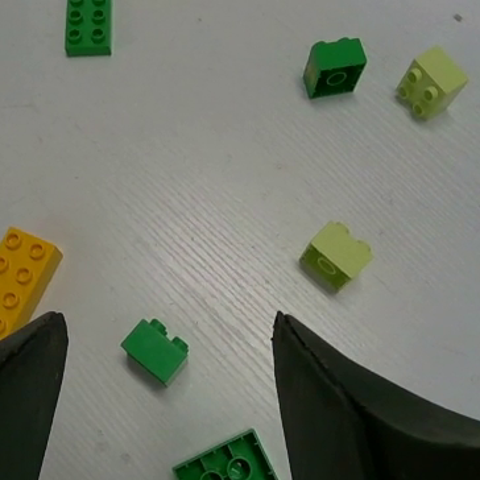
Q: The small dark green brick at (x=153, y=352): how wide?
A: 2.2 centimetres
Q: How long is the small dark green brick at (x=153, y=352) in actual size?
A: 3.3 centimetres
